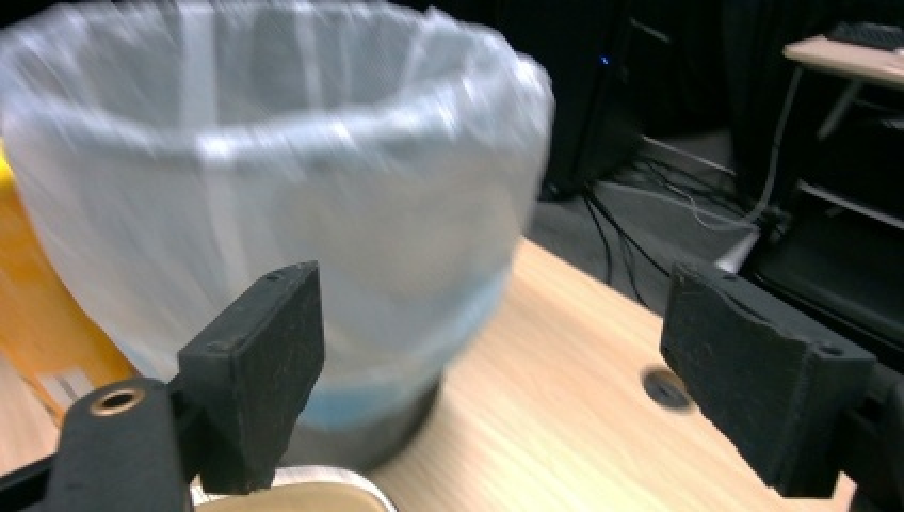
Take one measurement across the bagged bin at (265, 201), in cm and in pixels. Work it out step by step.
Real span: about 22.2 cm
Edge pixels: (39, 234), (521, 234)
Span in the image = 521 - 39 = 482 px
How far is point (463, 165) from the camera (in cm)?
18.1
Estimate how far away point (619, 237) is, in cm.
175.4
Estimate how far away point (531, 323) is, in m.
0.48
